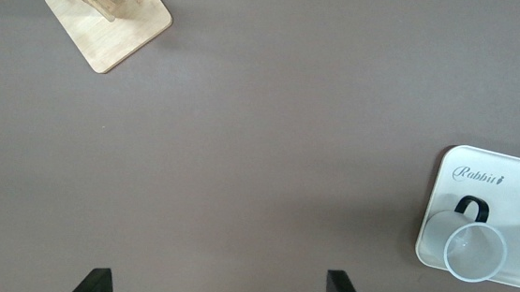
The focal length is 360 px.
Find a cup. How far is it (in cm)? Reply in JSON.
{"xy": [470, 247], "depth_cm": 61.1}
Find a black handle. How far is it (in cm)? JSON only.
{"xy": [483, 207], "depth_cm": 56.3}
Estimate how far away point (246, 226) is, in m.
0.65
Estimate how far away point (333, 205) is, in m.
0.64
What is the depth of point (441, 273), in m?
0.65
